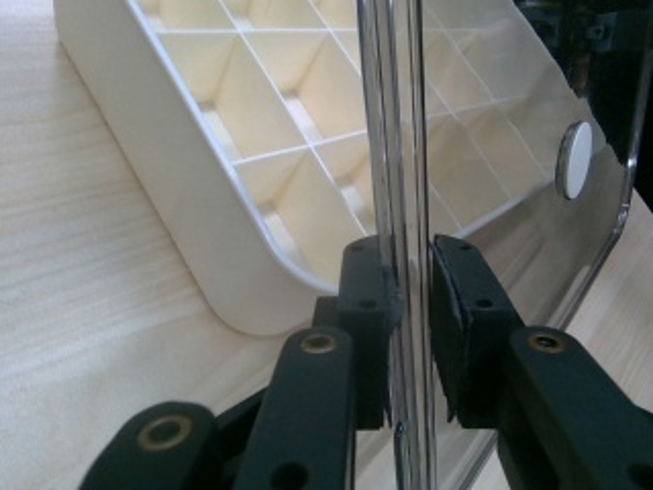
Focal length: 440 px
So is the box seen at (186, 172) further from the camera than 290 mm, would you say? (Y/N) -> N
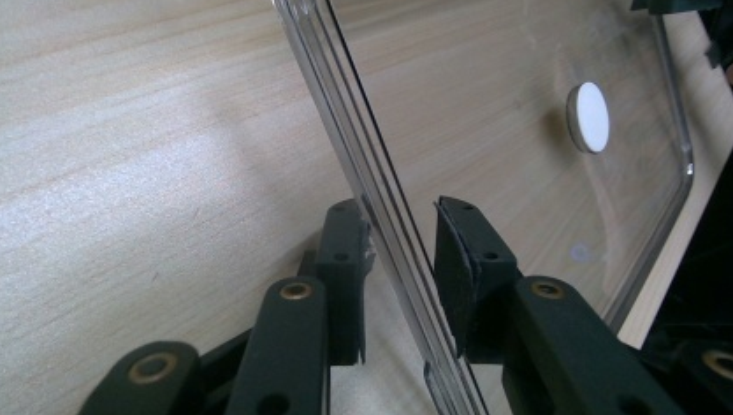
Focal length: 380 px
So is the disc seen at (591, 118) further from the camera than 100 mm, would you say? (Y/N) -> Y
